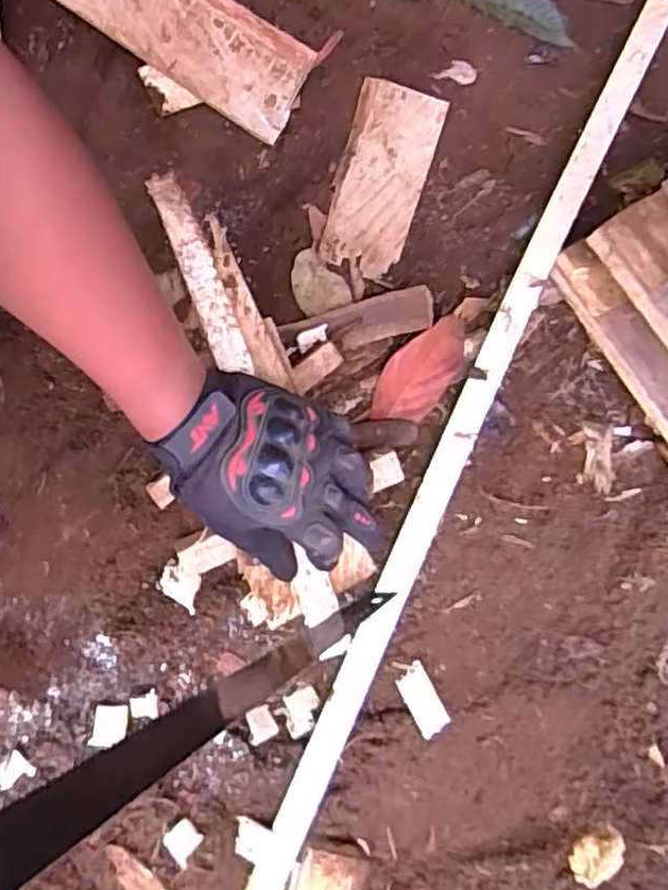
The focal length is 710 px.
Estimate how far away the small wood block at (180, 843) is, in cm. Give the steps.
Edges: (167, 830), (190, 857)
True size ≈ 2.8 cm
Apparent size = √((190 - 167)² + (857 - 830)²) = 35 px
Distance = focal length · true size / apparent size = 710 · 2.8 / 35 = 56.8 cm
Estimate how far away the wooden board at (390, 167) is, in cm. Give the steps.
Edges: (408, 87), (351, 266)
True size ≈ 16.4 cm
Apparent size = √((408 - 351)² + (266 - 87)²) = 188 px
Distance = focal length · true size / apparent size = 710 · 16.4 / 188 = 61.9 cm
